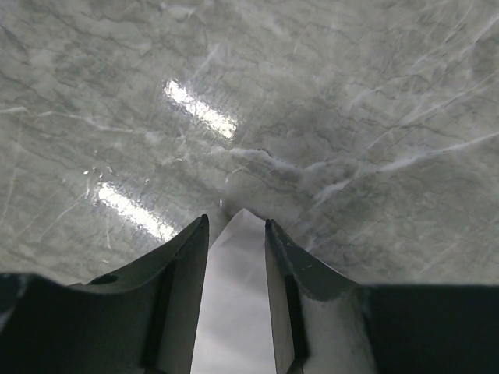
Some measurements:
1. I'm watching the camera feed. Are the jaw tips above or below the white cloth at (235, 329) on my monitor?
Above
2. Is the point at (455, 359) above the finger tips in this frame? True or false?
False
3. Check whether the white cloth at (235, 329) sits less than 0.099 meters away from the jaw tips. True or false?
True
